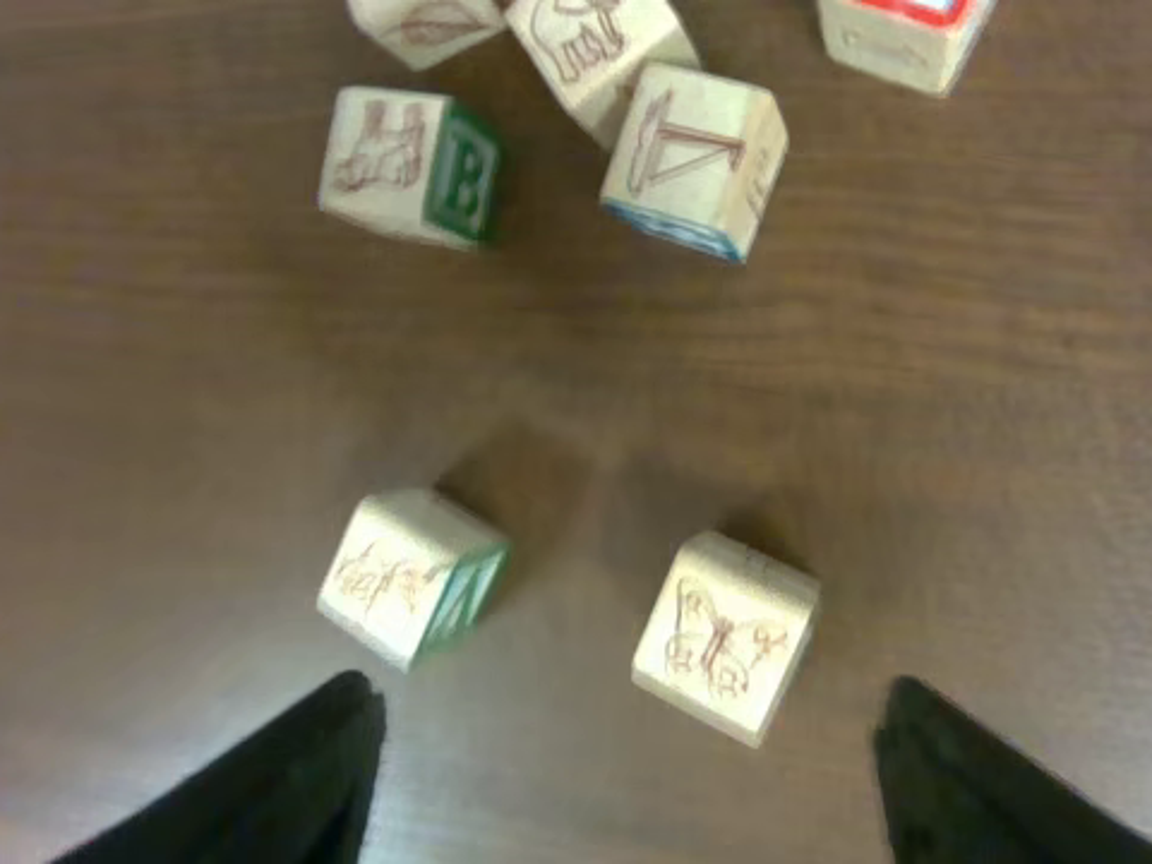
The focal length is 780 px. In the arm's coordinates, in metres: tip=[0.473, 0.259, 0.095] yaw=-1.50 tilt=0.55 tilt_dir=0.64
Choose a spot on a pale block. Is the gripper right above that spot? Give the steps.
Pale block: at (730, 627)
Going straight down, the gripper lands at: (734, 602)
Gap right in the image ≈ -0.001 m
Gap up in the image ≈ -0.006 m
Image right, in the arm's axes = (cos(yaw), sin(yaw)) = (cos(-1.50), sin(-1.50)) = (0.071, -0.997)
Image up, in the arm's axes = (-sin(yaw), cos(yaw)) = (0.997, 0.071)
Move = gap right × image right + gap up × image up = -0.001 × (0.071, -0.997) + (-0.006) × (0.997, 0.071) = (-0.006, 0.001) m
Goal = tip + move = (0.473, 0.259) + (-0.006, 0.001) = (0.467, 0.260) m
Length of the move = √((-0.006)² + 0.001²) = 0.006 m
Lined up (within 0.02 m)? 0.006 < 0.02, so yes
